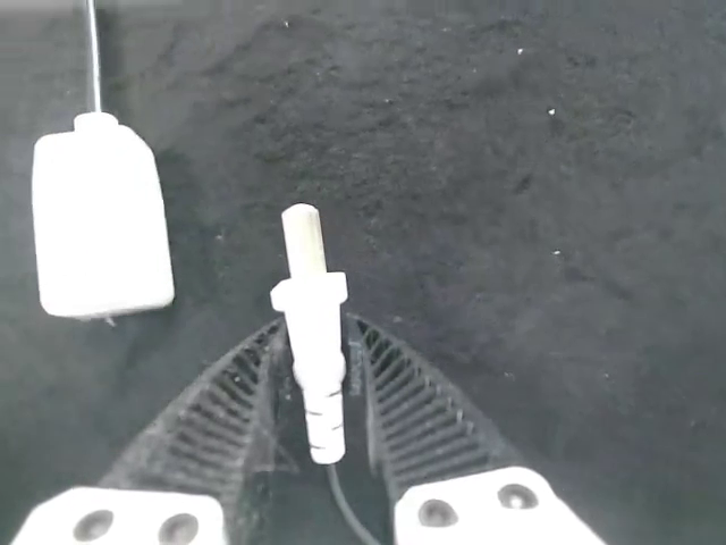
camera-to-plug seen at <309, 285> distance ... 0.119 meters.
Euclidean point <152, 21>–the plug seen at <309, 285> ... 0.107 meters.
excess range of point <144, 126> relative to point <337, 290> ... 0.039 meters.
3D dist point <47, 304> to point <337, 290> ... 0.076 meters.
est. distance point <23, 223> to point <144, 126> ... 0.046 meters.
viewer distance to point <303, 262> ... 0.120 meters.
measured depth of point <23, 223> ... 0.155 meters.
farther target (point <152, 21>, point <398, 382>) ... Point <152, 21>.
